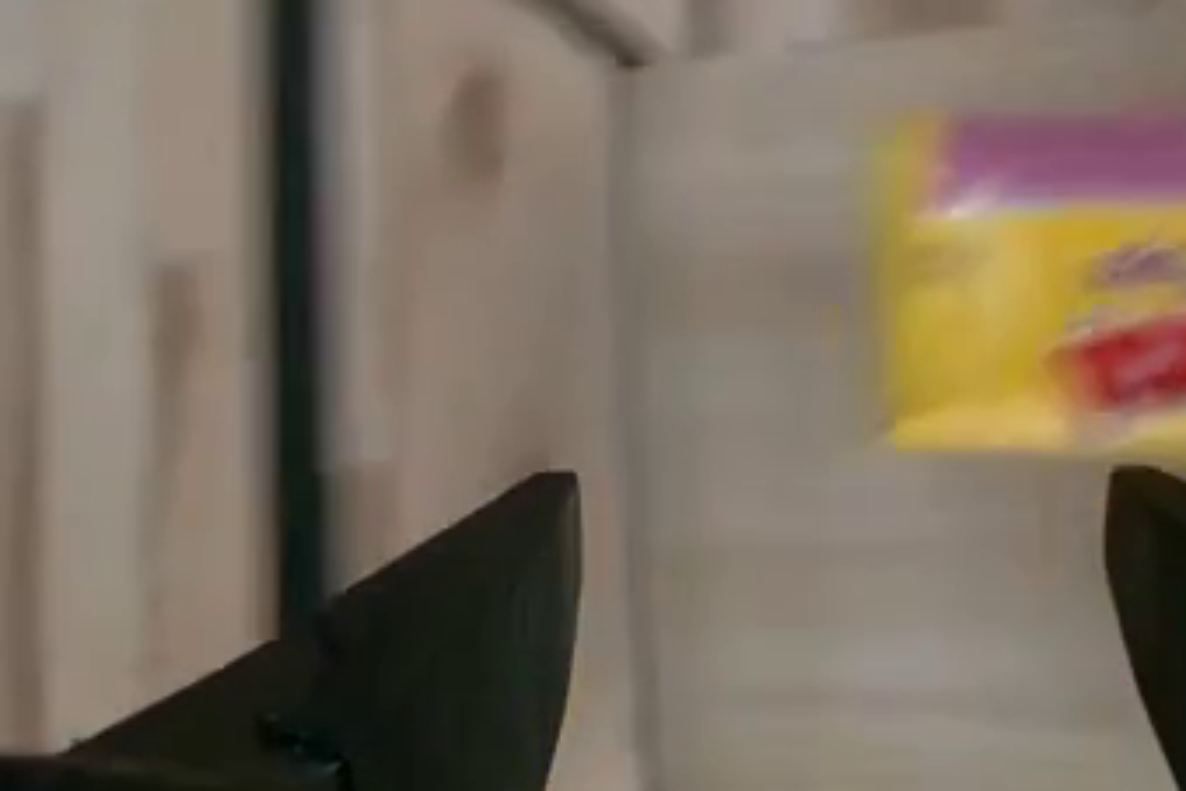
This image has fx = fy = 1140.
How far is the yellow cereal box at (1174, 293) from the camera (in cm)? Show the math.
Physical size ≈ 4.0 cm
Edges: (1172, 116), (1176, 456)
Size in pixels = √((1176 − 1172)² + (456 − 116)²) = 340 px
Distance from the camera = focal length × physical size / size in pixels = 1140 × 4.0 / 340 = 13.4 cm
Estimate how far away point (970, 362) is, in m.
0.136
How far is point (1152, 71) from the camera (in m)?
0.253
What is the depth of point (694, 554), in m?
0.272
